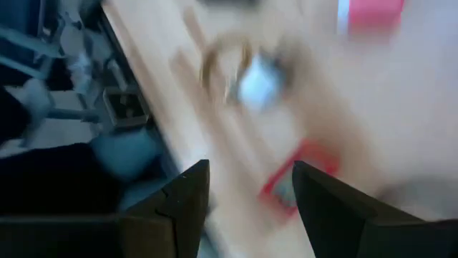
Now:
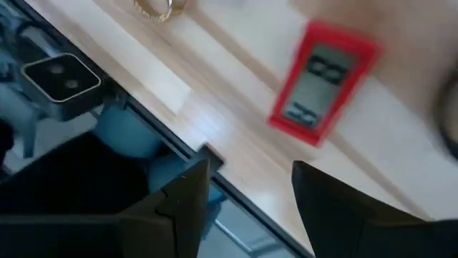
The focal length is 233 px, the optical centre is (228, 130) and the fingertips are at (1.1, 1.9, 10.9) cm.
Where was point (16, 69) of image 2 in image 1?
[100, 96]
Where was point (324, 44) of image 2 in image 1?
[308, 154]
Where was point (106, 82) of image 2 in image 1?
[150, 117]
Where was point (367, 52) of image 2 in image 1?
[333, 165]
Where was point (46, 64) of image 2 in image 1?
[119, 96]
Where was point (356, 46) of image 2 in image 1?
[326, 160]
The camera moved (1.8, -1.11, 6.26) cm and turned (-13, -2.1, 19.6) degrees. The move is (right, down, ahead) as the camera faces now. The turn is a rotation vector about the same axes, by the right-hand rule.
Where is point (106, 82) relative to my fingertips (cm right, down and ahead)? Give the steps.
Same point in image 1: (150, 117)
Lens distortion: small
Without the rotation = (150, 117) rotated by (13, 2.1, -19.6) degrees = (149, 90)
Disparity in x = 149 - 106 = 43 px
Pixels from centre = 149 - 228 = -79 px
Depth = (focal length * move right - pixels from centre * move ahead) / disparity = (233 * 1.8 - (-79) * 6.26) / 43 = (419.4 - (-494.54)) / 43 = 913.94 / 43 = 21.3 cm
Right of the camera = (x - centre x) * depth / focal length = (106 - 228) * 21.3 / 233 = -11.2 cm
Down from the camera = (y - centre y) * depth / focal length = (82 - 130) * 21.3 / 233 = -4.4 cm
Offset = (right, down, depth) - fingertips = (-11.2, -4.4, 21.3) - (1.1, 1.9, 10.9) = (-12.3, -6.3, 10.4) cm
Between the fingers? no
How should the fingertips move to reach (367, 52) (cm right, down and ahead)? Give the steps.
Same point in image 1: (333, 165)
Lens distortion: small
Without the rotation = (333, 165) rotated by (13, 2.1, -19.6) degrees = (341, 73)
Disparity in x = 341 - 367 = -26 px
Pixels from centre = 341 - 228 = 113 px
Depth = (focal length * move right - pixels from centre * move ahead) / disparity = (233 * 1.8 - 113 * 6.26) / (-26) = (419.4 - 707.38) / (-26) = -287.98 / (-26) = 11.1 cm
Right of the camera = (x - centre x) * depth / focal length = (367 - 228) * 11.1 / 233 = 6.6 cm
Down from the camera = (y - centre y) * depth / focal length = (52 - 130) * 11.1 / 233 = -3.7 cm
Offset = (right, down, depth) - fingertips = (6.6, -3.7, 11.1) - (1.1, 1.9, 10.9) = (5.5, -5.6, 0.2) cm
Between the fingers? no
